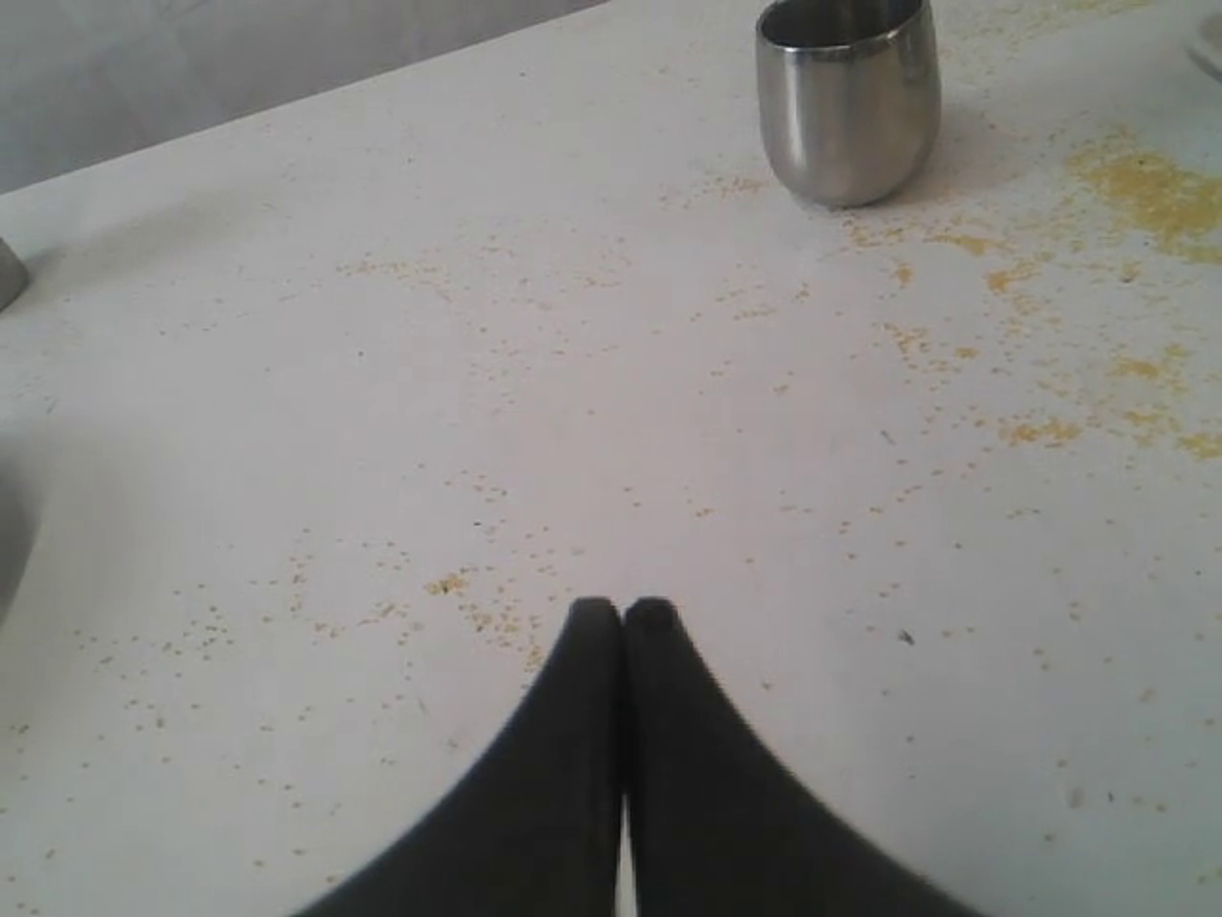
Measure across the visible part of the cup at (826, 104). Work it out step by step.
Real size: about 7.1 cm
Edge pixels: (760, 104), (940, 104)
Size in the image = 940 - 760 = 180 px
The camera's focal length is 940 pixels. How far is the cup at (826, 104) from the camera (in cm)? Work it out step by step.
Distance = focal length * real size / size in the image = 940 * 7.1 / 180 = 37.1 cm
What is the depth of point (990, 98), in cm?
44.3
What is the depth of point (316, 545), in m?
0.34
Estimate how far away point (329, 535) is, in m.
0.34
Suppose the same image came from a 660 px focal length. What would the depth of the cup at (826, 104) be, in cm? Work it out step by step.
Distance = focal length * real size / size in the image = 660 * 7.1 / 180 = 26.0 cm
